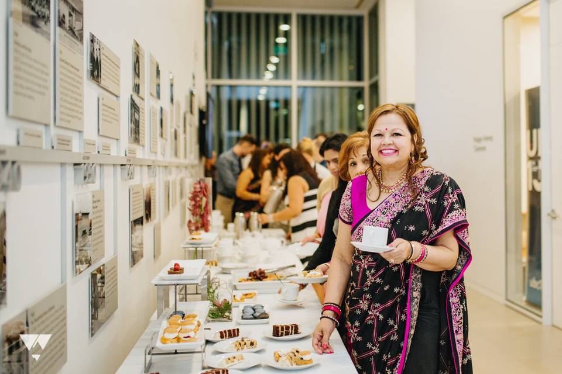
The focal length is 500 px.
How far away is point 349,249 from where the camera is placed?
2.01 metres

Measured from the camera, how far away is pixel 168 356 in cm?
167

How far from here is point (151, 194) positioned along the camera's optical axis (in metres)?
2.86

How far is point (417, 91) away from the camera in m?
7.12

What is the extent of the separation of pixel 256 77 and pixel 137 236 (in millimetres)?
7859

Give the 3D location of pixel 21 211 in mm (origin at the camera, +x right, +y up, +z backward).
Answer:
(-595, -56, -1145)

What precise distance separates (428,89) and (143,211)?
5129 mm

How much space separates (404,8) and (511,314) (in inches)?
242

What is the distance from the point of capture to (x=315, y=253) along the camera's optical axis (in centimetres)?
267

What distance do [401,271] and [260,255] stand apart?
6.13ft

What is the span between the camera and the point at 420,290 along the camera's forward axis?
1.82m

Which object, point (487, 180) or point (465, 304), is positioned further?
point (487, 180)

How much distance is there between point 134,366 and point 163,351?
10 centimetres

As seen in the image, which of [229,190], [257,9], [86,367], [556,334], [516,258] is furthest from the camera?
[257,9]

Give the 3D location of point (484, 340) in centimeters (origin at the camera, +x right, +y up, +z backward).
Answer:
(159, -120, -389)

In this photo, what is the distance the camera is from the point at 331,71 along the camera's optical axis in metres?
10.0

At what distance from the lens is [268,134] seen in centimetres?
989

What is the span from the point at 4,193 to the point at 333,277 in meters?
1.29

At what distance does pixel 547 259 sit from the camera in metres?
4.18

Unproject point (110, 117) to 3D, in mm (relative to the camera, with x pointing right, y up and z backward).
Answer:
(-650, 266, -1900)

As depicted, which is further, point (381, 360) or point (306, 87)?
point (306, 87)

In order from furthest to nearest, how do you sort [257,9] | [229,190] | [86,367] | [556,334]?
[257,9]
[229,190]
[556,334]
[86,367]

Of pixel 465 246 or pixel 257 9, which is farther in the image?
pixel 257 9
